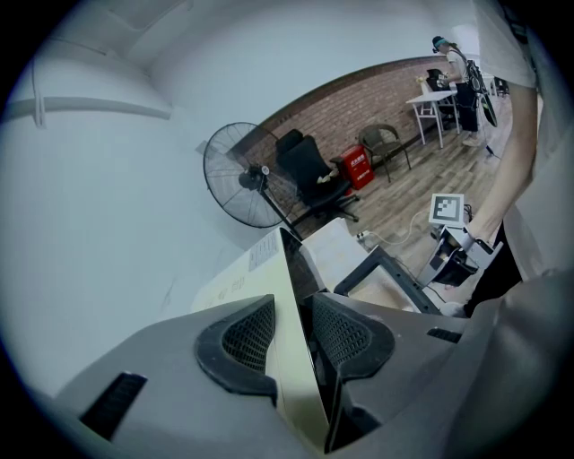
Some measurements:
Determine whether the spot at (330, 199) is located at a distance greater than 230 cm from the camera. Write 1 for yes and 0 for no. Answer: 0
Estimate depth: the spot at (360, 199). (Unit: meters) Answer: Approx. 1.637 m
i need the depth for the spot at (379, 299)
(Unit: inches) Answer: Approx. 10.9 in
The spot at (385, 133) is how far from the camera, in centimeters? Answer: Approx. 145.4 cm
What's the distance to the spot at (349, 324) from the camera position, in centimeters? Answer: Approx. 6.3 cm
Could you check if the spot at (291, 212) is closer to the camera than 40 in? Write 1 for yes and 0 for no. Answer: 0
